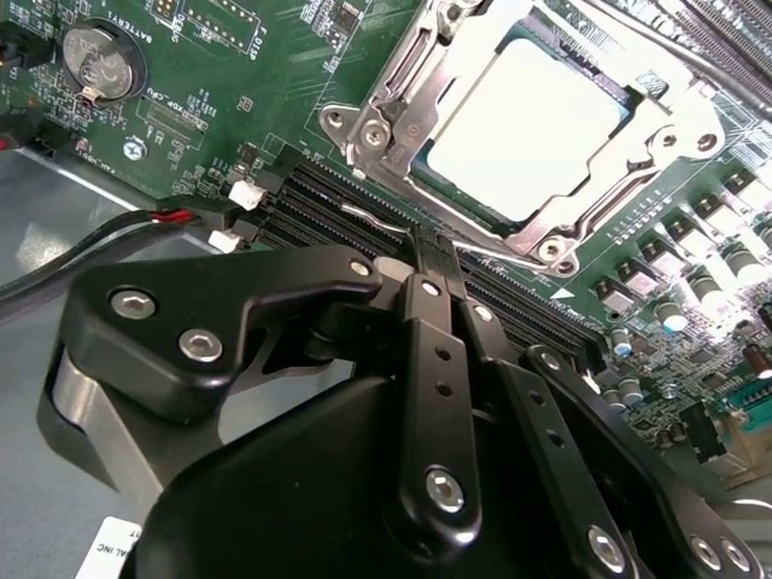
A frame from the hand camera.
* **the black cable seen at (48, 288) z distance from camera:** 110 millimeters
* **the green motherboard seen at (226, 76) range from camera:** 141 millimeters
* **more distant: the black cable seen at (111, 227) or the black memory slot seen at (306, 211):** The black memory slot
